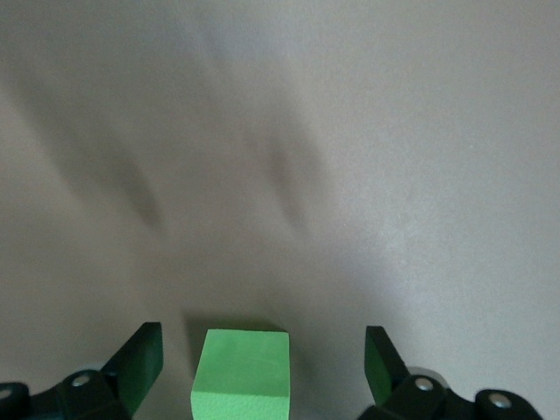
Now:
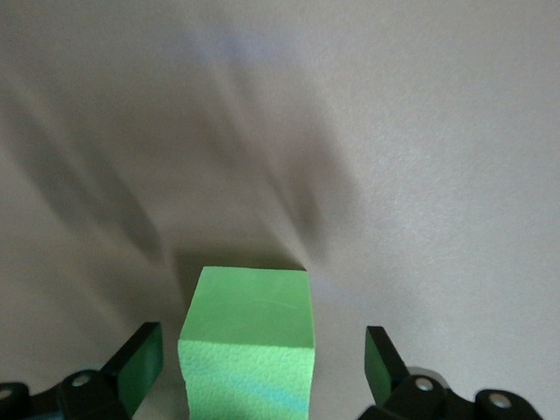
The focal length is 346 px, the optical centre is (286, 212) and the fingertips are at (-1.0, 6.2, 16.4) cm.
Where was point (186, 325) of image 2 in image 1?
[196, 379]
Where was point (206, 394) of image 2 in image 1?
out of view
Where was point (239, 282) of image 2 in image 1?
[235, 343]
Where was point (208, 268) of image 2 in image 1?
[212, 331]
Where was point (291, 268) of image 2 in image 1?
[275, 330]
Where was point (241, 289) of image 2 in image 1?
[237, 349]
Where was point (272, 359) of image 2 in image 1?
[259, 405]
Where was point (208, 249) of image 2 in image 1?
[211, 315]
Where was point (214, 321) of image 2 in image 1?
[217, 376]
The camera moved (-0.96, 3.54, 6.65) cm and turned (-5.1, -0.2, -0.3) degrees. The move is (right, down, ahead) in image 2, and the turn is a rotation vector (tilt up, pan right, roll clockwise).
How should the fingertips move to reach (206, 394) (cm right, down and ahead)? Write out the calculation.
Match in image 1: out of view, so can't triangulate
Depth by eye ≈ 14.9 cm
Right of the camera = (x − centre x) × depth / focal length = (206 − 286) × 14.9 / 346 = -3.4 cm
Down from the camera = (y − centre y) × depth / focal length = (394 − 212) × 14.9 / 346 = 7.8 cm
Offset = (right, down, depth) − fingertips = (-3.4, 7.8, 14.9) − (-1.0, 6.2, 16.4) = (-2.4, 1.6, -1.5) cm
Between the fingers? maybe
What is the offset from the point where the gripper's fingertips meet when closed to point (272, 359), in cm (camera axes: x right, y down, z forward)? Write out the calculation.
Match in image 1: (259, 405)
Lens distortion: small
Without the rotation = (259, 405) rotated by (5.1, 0.2, 0.3) degrees = (260, 366)
Parallax in x = 260 − 272 = -12 px
Pixels from centre = 260 − 286 = -26 px
Depth = (focal length × move right − pixels from centre × move ahead) / parallax = (346 × (-0.96) − (-26) × 6.65) / (-12) = (-332.16 − (-172.9)) / (-12) = -159.26 / (-12) = 13.3 cm
Right of the camera = (x − centre x) × depth / focal length = (272 − 286) × 13.3 / 346 = -0.5 cm
Down from the camera = (y − centre y) × depth / focal length = (359 − 212) × 13.3 / 346 = 5.7 cm
Offset = (right, down, depth) − fingertips = (-0.5, 5.7, 13.3) − (-1.0, 6.2, 16.4) = (0.5, -0.5, -3.1) cm
Between the fingers? maybe
